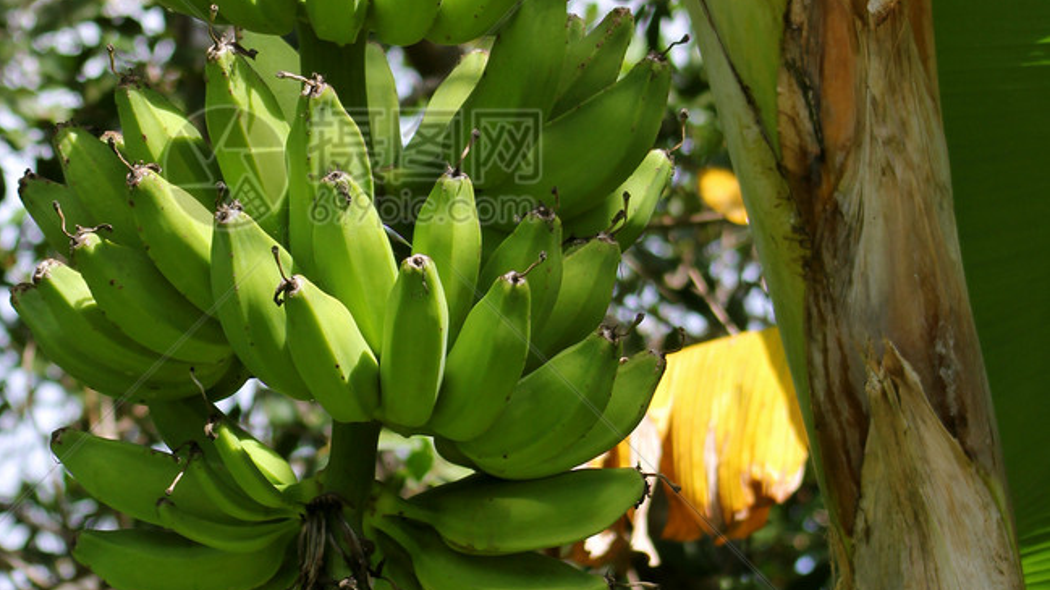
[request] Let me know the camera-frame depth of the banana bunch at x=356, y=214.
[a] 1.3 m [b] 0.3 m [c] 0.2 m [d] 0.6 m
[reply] [a] 1.3 m
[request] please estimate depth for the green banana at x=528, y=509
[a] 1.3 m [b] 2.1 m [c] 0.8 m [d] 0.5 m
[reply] [a] 1.3 m
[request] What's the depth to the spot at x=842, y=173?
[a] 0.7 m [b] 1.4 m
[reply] [b] 1.4 m
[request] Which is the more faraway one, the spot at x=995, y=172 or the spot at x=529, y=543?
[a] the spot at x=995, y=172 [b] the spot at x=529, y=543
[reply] [a] the spot at x=995, y=172
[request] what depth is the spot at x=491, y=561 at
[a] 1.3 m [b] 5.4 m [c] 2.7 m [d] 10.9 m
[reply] [a] 1.3 m
